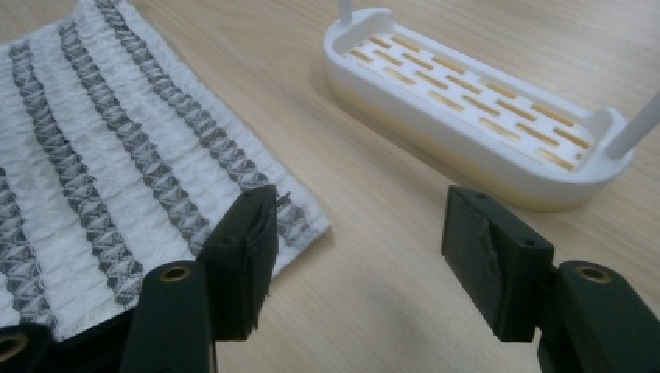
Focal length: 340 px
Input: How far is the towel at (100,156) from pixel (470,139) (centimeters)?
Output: ~19.4 cm
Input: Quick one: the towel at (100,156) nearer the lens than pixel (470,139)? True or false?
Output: false
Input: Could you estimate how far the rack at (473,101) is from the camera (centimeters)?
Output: ~18.5 cm
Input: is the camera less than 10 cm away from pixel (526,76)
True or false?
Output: false
